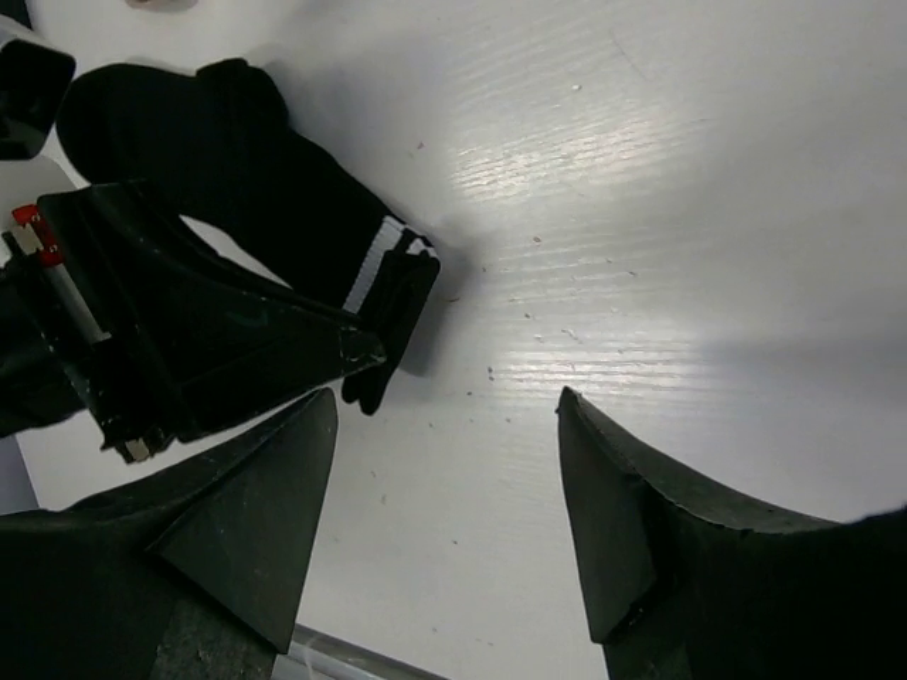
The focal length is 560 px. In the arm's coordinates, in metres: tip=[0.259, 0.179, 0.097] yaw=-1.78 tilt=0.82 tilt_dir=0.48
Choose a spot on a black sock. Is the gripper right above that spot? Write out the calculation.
Black sock: pixel (209, 135)
Spot straight below the gripper: (580, 333)
Offset right in the image ~ -0.212 m
Offset up in the image ~ 0.082 m
Image right, in the arm's axes = (cos(yaw), sin(yaw)) = (cos(-1.78), sin(-1.78)) = (-0.208, -0.978)
Image up, in the arm's axes = (-sin(yaw), cos(yaw)) = (0.978, -0.208)
Move = offset right * image right + offset up * image up = -0.212 * (-0.208, -0.978) + 0.082 * (0.978, -0.208) = (0.124, 0.190) m
Target = tip + move = (0.259, 0.179) + (0.124, 0.190) = (0.383, 0.369) m
Distance to move = sqrt(0.124**2 + 0.190**2) = 0.227 m
Lined up (within 0.02 m)? 0.227 >= 0.02, so no
